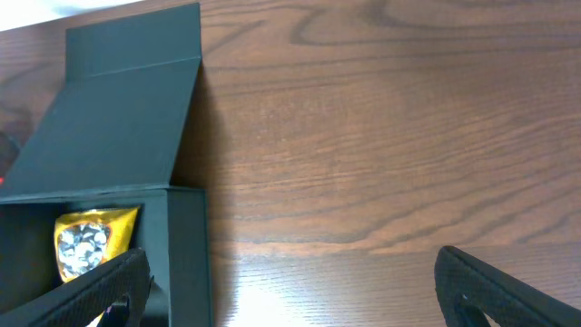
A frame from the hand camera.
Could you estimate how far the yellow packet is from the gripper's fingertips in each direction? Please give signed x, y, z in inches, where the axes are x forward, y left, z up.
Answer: (9.3, 8.6, -1.7)
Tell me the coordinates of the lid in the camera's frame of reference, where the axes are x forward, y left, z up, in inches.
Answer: (12.4, 7.9, 0.7)
